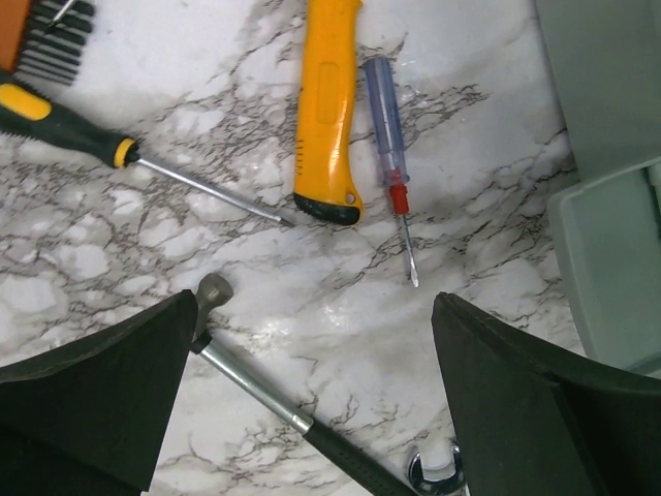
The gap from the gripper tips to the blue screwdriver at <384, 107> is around 5.0 in.
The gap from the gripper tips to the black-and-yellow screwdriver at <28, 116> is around 7.1 in.
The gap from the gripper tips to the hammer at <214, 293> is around 4.2 in.
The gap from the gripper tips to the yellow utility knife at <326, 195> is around 3.4 in.
